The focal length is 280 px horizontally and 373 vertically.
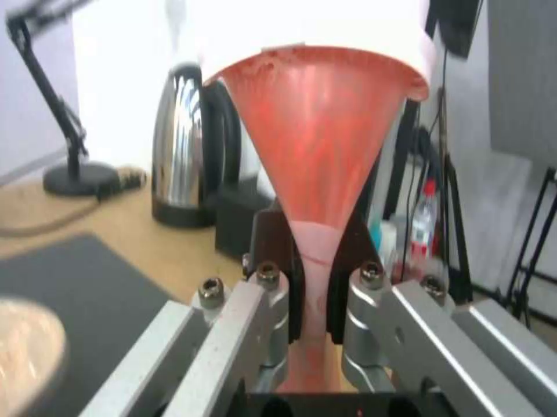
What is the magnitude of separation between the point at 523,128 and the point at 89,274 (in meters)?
1.605

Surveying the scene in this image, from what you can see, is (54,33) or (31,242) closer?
(31,242)

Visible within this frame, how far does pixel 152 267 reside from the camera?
16.88 inches

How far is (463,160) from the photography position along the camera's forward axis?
2.024 meters

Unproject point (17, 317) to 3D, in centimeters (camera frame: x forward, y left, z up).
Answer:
(22.2, 20.6, -6.4)

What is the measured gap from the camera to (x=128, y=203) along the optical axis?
1.951 feet

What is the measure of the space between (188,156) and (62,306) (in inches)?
11.32

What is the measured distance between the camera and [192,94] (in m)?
0.528

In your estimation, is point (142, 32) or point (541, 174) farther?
point (541, 174)

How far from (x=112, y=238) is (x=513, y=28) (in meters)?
1.515

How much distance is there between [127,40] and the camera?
0.766 m

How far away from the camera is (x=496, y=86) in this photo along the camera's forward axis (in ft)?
4.232

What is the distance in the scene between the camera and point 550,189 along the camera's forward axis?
5.670ft

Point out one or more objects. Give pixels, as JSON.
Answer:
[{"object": "cup", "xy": [319, 138]}]

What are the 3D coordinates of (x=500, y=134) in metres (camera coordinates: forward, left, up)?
(1.353, -1.093, 0.281)

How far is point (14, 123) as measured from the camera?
2.735ft

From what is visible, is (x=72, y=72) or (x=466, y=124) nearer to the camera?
(x=72, y=72)
